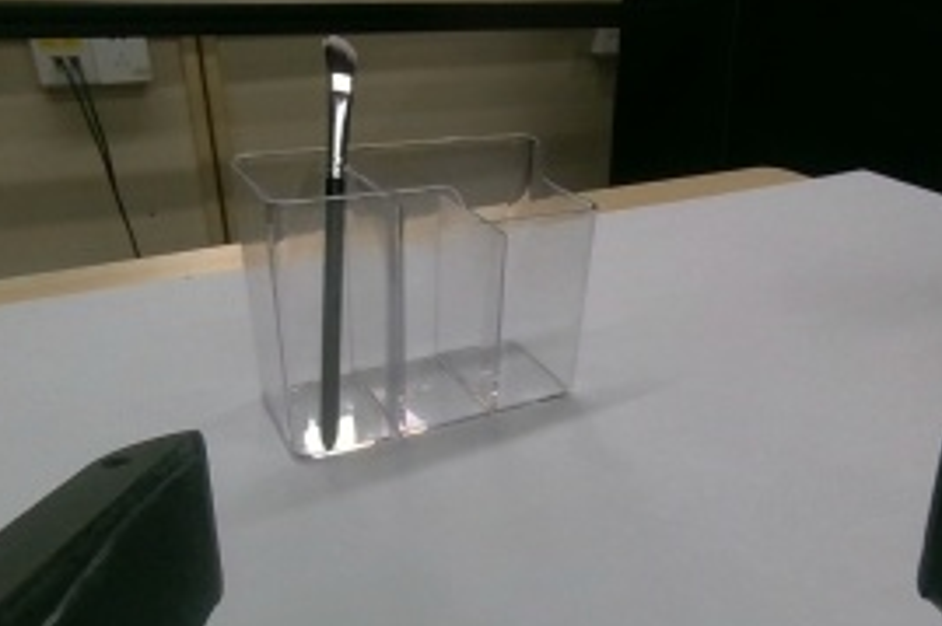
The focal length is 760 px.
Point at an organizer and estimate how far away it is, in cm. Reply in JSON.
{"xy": [463, 229], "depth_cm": 27.0}
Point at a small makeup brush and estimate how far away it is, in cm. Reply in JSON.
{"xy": [341, 61], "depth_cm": 28.5}
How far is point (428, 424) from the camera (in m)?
0.308
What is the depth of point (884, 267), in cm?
49.4
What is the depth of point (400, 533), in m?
0.261
